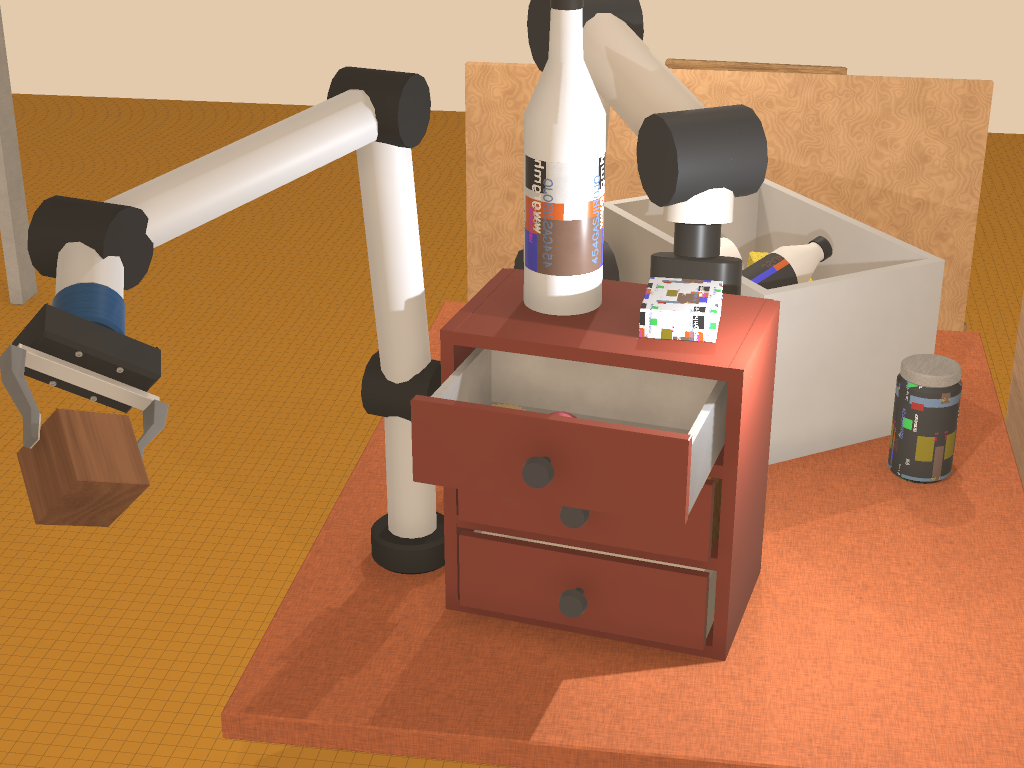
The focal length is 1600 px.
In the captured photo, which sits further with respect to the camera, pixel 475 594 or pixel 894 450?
pixel 894 450

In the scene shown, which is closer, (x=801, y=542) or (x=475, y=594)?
(x=475, y=594)

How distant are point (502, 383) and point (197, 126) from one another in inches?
202.86

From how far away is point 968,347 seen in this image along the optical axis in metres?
2.234

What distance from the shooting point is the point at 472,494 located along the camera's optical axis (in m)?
1.539

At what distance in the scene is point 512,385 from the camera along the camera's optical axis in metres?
1.557

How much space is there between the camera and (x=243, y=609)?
315.5 centimetres

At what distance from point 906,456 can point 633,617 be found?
0.487m

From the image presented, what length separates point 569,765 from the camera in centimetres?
142.0

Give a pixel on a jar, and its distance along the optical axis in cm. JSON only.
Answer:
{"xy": [925, 418], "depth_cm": 182.3}

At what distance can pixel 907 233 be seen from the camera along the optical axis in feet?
8.178

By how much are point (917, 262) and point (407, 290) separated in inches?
27.02

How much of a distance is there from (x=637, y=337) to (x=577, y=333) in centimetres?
5.6

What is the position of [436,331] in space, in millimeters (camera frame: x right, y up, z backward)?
(-108, 75, -2289)

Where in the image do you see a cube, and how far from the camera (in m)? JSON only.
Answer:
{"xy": [83, 469], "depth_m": 1.103}

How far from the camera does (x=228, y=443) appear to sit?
12.555 ft

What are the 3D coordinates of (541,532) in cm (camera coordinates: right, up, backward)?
(2.8, -14.2, -153.0)

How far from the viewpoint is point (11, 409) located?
4002mm

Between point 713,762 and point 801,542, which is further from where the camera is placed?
point 801,542
